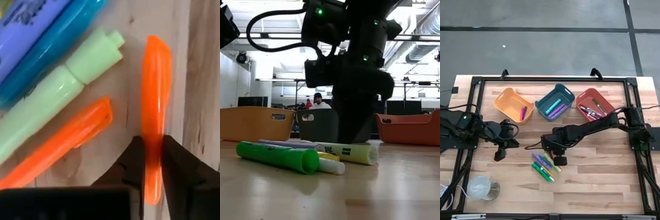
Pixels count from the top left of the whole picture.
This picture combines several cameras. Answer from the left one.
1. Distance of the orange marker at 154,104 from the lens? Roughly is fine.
~3 inches.
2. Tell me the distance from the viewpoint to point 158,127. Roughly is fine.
~3 inches.
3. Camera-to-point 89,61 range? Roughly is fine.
~3 inches.
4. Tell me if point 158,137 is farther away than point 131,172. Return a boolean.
True
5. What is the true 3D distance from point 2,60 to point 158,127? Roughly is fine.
~3 inches.
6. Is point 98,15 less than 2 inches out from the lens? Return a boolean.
False
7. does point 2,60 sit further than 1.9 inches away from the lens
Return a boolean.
True
